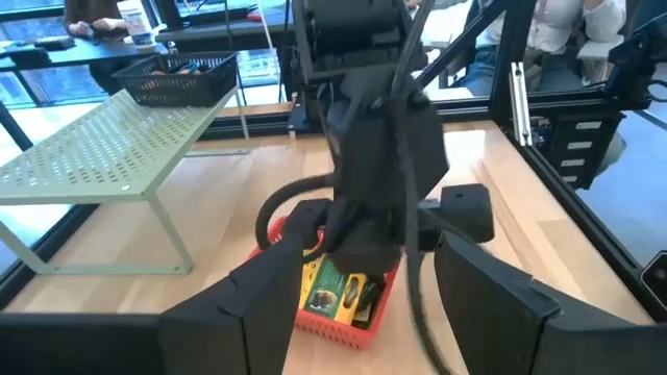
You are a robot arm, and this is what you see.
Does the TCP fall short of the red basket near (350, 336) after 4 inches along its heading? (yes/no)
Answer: yes
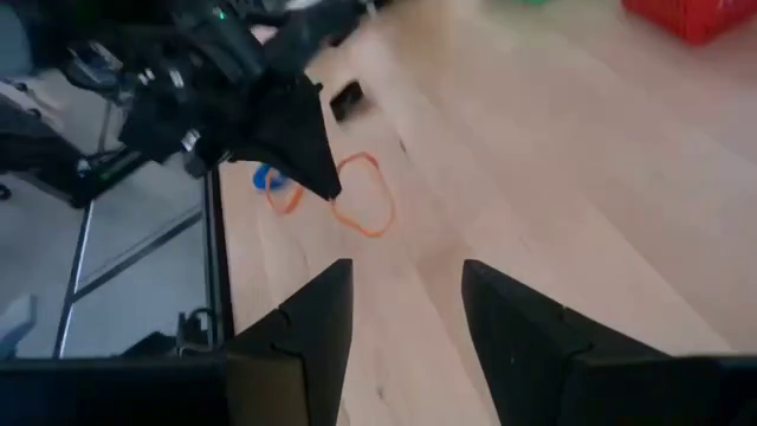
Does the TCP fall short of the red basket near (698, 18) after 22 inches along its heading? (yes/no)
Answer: no
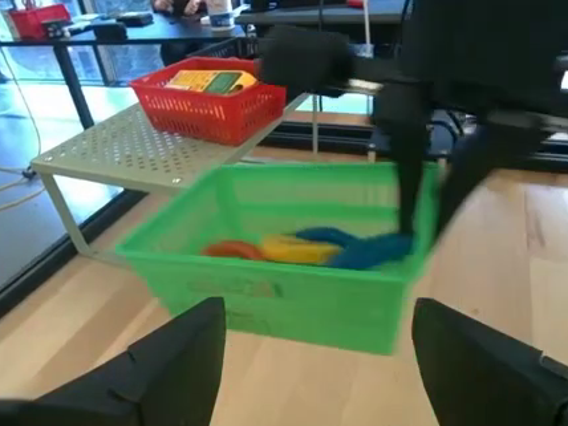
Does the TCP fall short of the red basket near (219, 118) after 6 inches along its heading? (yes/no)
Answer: yes
